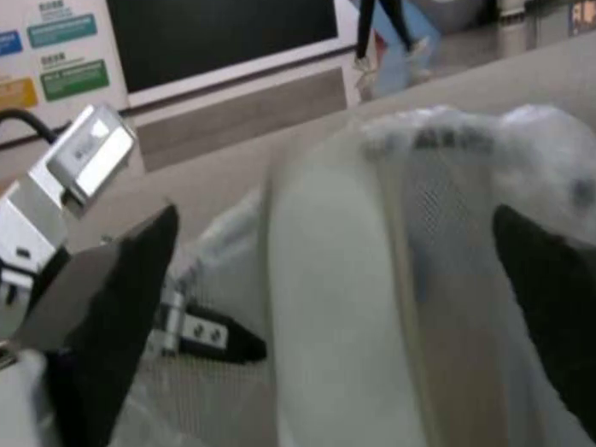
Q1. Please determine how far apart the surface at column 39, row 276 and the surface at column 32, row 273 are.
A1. 0.3 cm.

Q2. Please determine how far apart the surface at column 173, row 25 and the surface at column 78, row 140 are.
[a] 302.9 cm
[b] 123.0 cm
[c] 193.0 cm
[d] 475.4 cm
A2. d

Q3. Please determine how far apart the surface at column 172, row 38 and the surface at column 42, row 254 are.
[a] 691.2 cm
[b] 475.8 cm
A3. b

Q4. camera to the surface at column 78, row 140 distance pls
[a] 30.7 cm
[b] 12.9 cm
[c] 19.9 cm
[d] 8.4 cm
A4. c

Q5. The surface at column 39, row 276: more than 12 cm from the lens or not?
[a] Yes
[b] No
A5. a

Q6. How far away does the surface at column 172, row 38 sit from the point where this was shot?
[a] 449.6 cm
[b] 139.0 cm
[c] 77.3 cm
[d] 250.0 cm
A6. a

